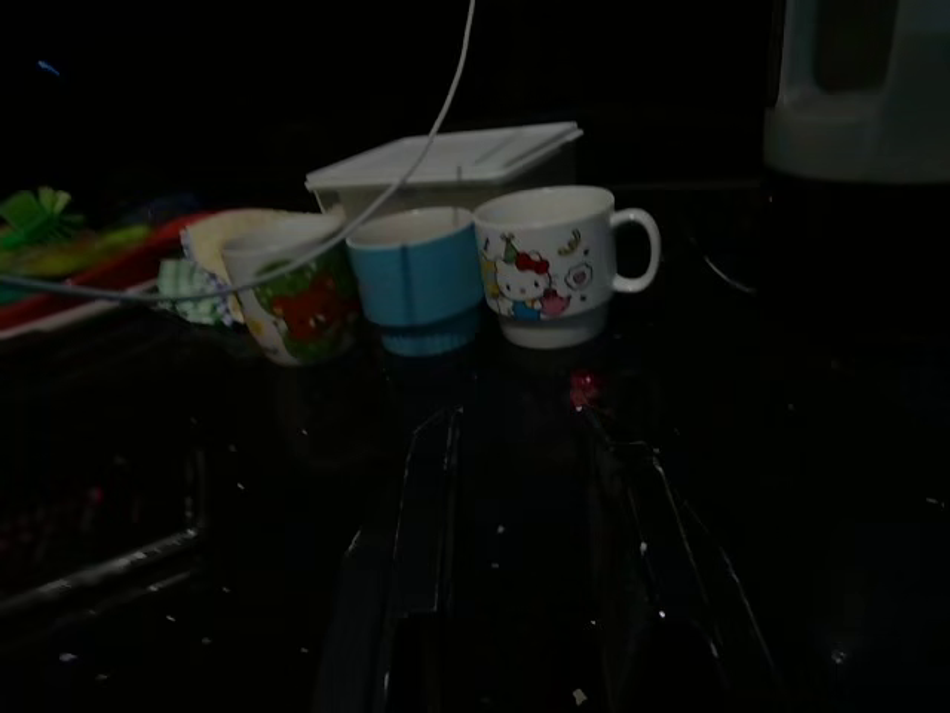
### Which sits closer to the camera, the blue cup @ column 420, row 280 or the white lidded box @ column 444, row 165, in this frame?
blue cup

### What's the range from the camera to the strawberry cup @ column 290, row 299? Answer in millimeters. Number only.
383

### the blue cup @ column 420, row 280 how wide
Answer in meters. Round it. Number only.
0.08

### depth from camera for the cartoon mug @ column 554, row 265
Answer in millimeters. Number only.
336

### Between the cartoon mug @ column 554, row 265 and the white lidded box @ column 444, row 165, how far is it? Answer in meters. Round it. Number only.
0.14

